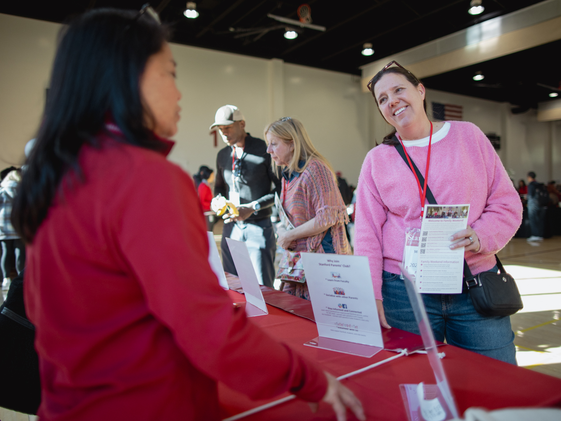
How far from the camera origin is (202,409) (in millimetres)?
636

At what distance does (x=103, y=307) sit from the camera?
1.83 feet

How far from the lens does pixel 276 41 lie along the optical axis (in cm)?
1048

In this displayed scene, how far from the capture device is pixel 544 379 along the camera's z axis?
878 mm

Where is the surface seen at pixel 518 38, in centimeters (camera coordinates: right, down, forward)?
(492, -356, 788)

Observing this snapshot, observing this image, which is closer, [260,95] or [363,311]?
[363,311]

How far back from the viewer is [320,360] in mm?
1060

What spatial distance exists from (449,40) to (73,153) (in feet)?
34.1

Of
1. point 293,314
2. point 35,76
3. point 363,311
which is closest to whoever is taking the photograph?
point 363,311

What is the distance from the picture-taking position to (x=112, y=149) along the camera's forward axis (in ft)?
1.84

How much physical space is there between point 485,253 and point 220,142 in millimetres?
9584

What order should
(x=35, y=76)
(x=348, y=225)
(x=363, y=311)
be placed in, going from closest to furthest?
1. (x=363, y=311)
2. (x=348, y=225)
3. (x=35, y=76)

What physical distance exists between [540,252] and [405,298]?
7.24 meters

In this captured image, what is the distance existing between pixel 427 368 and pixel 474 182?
66cm

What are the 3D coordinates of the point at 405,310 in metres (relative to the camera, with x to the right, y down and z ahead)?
(0.44, 0.35, 1.36)

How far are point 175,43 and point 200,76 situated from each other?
97 centimetres

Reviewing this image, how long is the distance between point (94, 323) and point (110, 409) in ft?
0.41

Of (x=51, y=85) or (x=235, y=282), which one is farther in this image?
(x=235, y=282)

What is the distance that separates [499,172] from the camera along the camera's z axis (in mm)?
1344

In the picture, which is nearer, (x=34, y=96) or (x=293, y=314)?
(x=293, y=314)

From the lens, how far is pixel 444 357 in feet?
3.41

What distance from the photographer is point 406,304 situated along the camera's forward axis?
136 cm

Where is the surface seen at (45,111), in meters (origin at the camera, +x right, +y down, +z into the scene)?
(-0.38, -0.16, 0.63)
